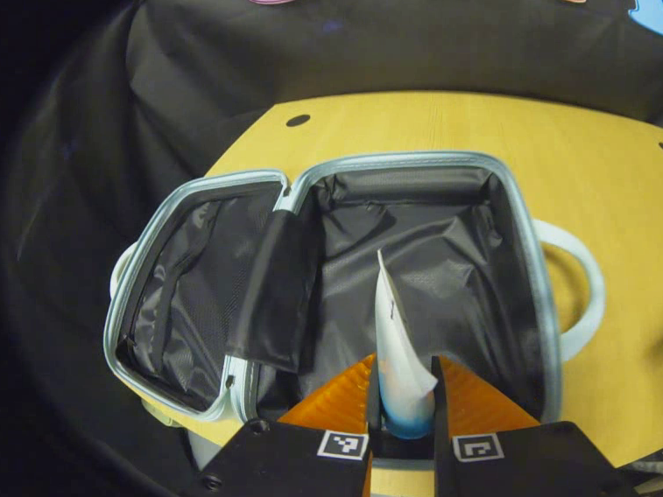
* **range to point (270, 290):** 230 mm
* **point (316, 65) → point (343, 304) length:** 587 mm
* **closer to viewer point (343, 304) vs point (316, 65):** point (343, 304)
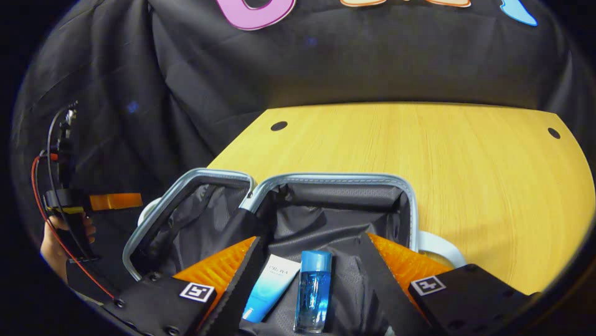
* **range to point (236, 250):** 123 mm
* **point (236, 250) → point (406, 277) length:** 107 mm
* **closer to viewer point (354, 273) vs point (461, 142):** point (354, 273)
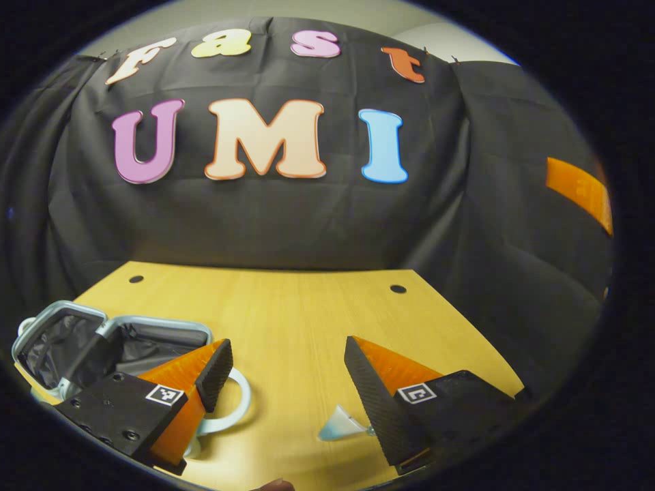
* **range to point (200, 167):** 514 mm
* **point (249, 160) → point (198, 110) length:** 256 mm
* **closer to viewer point (186, 209) vs point (377, 328):** point (377, 328)
